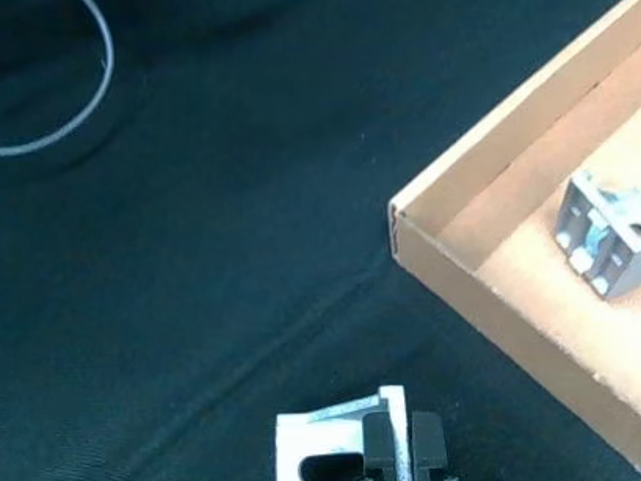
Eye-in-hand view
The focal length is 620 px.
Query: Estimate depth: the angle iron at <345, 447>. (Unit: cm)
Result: approximately 17.2 centimeters
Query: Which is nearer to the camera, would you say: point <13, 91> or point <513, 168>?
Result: point <513, 168>
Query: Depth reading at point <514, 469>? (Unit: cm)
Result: approximately 20.3 centimeters
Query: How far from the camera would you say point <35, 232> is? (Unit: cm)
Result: approximately 27.0 centimeters
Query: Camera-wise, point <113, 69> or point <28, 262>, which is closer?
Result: point <28, 262>
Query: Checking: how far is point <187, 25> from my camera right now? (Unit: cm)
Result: approximately 32.6 centimeters
